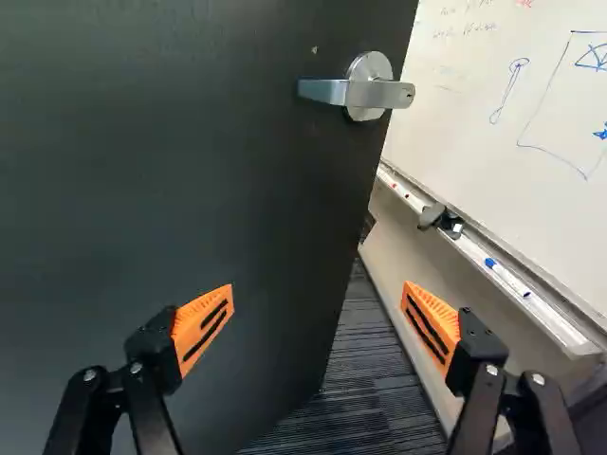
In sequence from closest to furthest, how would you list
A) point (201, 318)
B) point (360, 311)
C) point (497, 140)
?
point (201, 318)
point (497, 140)
point (360, 311)

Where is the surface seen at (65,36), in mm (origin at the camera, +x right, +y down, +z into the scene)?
(-166, -136, 144)

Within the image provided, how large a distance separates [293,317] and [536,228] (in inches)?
22.82

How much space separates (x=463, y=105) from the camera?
678mm

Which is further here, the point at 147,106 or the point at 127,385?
the point at 147,106

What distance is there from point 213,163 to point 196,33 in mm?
107

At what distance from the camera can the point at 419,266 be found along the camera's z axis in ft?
3.431

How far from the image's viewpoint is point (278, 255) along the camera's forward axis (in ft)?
1.219

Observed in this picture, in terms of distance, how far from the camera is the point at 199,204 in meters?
0.257

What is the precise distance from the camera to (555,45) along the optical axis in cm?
43.7

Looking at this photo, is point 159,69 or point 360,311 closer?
point 159,69

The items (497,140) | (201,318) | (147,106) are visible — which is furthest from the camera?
(497,140)

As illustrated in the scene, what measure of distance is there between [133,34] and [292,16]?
0.457ft

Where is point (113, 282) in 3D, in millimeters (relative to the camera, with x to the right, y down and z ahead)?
(-218, 51, 246)

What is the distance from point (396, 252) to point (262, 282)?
40.48 inches

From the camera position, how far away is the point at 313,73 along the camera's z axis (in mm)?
253

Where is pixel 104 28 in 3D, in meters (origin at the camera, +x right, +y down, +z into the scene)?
(-0.146, -0.148, 0.153)

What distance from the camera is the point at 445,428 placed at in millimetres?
802

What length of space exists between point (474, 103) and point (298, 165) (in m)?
0.658

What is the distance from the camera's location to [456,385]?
113mm

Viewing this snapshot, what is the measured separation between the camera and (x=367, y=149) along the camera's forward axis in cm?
36.3

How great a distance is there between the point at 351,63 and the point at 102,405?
0.365 meters

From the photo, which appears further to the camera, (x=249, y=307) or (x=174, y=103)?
(x=249, y=307)
